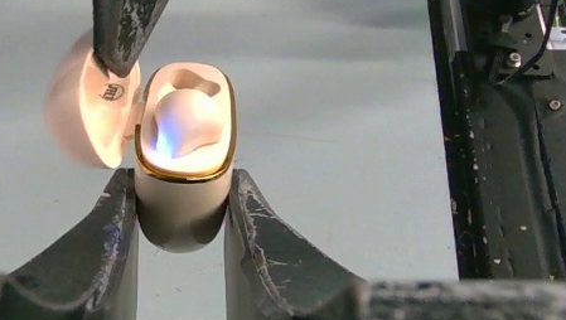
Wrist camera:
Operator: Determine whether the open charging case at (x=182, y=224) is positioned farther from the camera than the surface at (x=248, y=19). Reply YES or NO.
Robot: NO
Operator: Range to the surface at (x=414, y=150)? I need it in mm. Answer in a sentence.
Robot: From the viewpoint of this photo, the surface at (x=414, y=150) is 516 millimetres away.
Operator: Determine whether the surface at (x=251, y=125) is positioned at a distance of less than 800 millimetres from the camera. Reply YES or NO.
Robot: YES
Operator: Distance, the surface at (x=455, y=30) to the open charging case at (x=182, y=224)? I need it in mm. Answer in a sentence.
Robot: Taking depth into account, the surface at (x=455, y=30) and the open charging case at (x=182, y=224) are 524 millimetres apart.
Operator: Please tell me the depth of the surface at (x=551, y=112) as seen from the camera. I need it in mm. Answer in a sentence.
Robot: From the viewpoint of this photo, the surface at (x=551, y=112) is 534 millimetres away.
